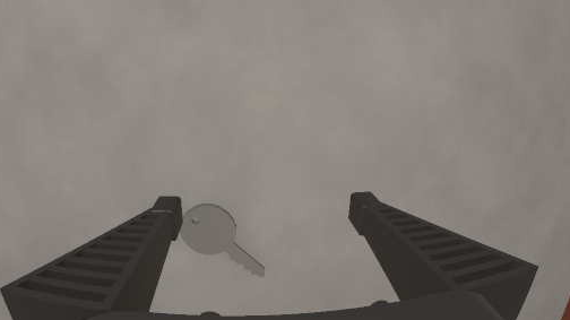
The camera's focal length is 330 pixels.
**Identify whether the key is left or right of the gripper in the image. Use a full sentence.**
Aligning the TCP with the key requires a shift to the left.

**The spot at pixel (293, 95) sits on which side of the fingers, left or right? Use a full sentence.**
To reach the spot at pixel (293, 95), the hand has to go right.

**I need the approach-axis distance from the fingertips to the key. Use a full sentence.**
The along-axis distance from the fingertips to the key works out to 0.011m.

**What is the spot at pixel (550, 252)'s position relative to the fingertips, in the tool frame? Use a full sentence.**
The displacement from the fingertips to the spot at pixel (550, 252) in the end-effector frame is 0.240m to the right, 0.071m down and 0.018m forward.

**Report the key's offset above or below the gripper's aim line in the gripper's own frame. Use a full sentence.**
Viewed through the wrist-mounted camera, the key is displaced vertically from the gripper's boresight by 0.019m down.

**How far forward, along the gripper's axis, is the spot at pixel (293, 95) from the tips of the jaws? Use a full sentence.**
Along the gripper's pointing direction, the spot at pixel (293, 95) lies ahead of the fingertips by 0.014m.

